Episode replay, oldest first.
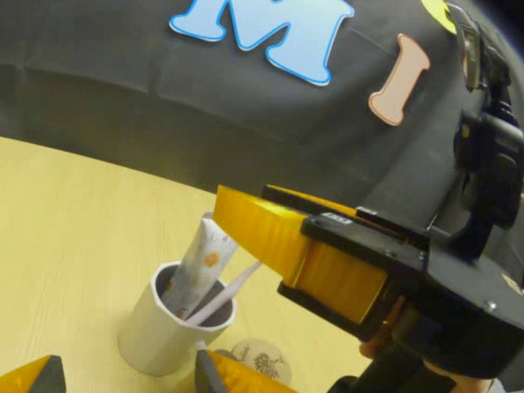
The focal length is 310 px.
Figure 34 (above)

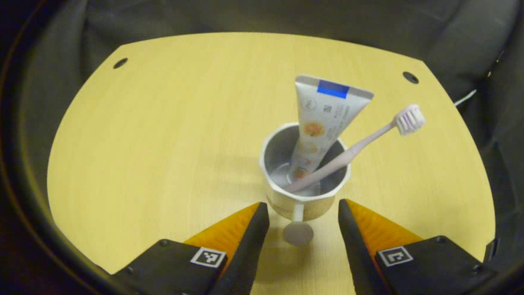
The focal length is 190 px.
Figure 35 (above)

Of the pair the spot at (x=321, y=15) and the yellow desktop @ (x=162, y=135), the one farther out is the spot at (x=321, y=15).
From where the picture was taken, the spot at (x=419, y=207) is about 263 millimeters away.
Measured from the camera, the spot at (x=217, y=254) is 78 millimeters away.
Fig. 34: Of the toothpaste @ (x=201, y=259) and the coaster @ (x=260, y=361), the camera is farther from the coaster.
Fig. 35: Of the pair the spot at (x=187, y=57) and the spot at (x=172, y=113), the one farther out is the spot at (x=187, y=57).
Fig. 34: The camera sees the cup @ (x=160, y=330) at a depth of 212 millimeters.
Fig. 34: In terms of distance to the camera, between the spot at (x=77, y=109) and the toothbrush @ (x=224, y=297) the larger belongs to the spot at (x=77, y=109).
